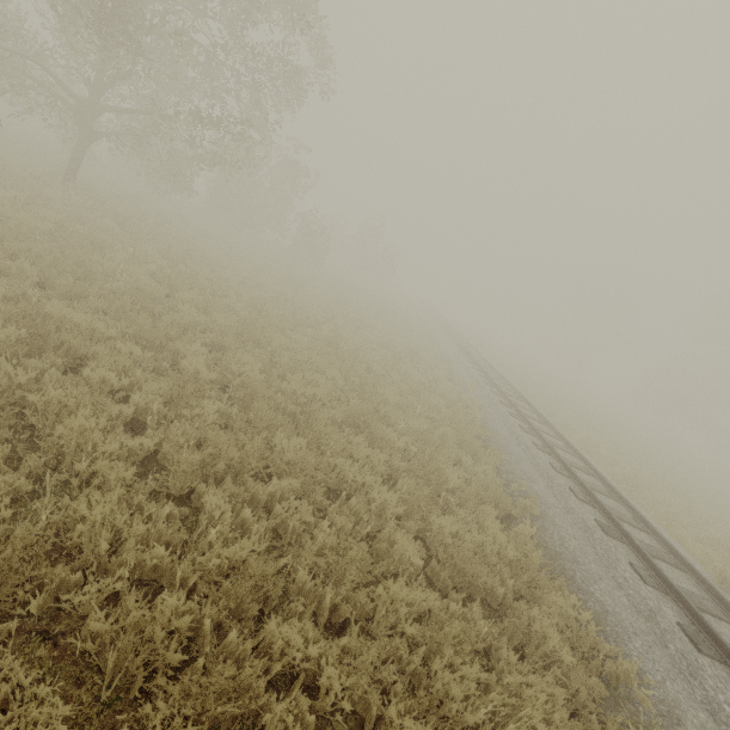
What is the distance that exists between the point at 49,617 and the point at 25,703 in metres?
0.57

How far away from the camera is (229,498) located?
4.82 metres

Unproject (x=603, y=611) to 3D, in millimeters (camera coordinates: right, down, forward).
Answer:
(3585, 3685, 5725)

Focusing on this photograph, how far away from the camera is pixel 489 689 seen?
409cm

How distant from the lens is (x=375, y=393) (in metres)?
9.89

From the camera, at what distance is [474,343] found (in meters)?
33.6

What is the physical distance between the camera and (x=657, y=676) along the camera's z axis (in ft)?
16.0

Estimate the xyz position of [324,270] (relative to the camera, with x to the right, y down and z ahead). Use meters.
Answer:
(-3.15, -7.40, 29.91)

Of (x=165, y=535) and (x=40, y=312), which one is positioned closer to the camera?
(x=165, y=535)

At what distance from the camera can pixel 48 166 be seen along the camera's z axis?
614 inches

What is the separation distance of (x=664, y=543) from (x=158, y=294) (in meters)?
13.0

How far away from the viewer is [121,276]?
9.42m

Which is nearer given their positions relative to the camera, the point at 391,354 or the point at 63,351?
the point at 63,351

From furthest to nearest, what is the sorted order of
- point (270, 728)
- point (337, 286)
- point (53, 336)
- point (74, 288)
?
1. point (337, 286)
2. point (74, 288)
3. point (53, 336)
4. point (270, 728)

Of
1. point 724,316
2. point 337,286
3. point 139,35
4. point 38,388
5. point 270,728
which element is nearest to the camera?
point 270,728

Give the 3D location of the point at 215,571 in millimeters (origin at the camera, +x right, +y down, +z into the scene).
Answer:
(-1357, 1883, 3512)

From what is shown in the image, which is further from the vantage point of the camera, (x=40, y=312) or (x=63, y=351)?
(x=40, y=312)

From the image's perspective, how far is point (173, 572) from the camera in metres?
3.56

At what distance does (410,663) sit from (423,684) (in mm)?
477

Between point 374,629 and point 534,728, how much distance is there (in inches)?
71.5
